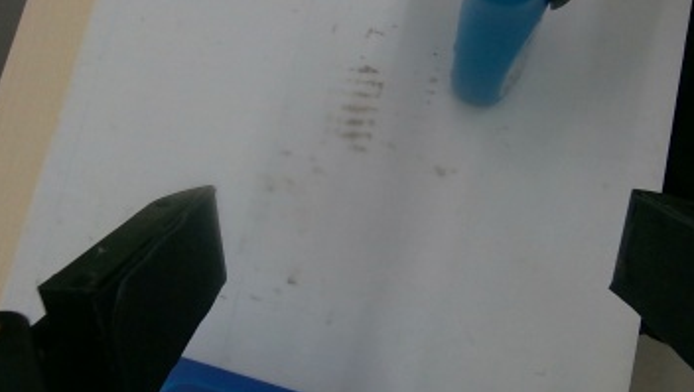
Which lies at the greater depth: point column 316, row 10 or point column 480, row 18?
point column 316, row 10

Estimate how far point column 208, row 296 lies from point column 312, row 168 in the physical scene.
26.1 centimetres

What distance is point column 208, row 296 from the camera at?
9.1 centimetres

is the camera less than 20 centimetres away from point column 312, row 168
no

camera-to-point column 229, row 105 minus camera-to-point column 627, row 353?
7.5 centimetres

